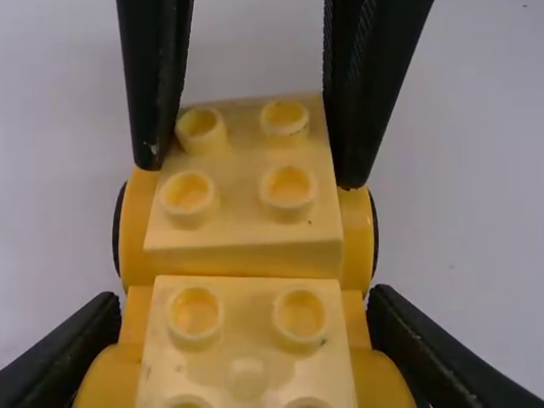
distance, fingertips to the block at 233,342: 3.3 cm
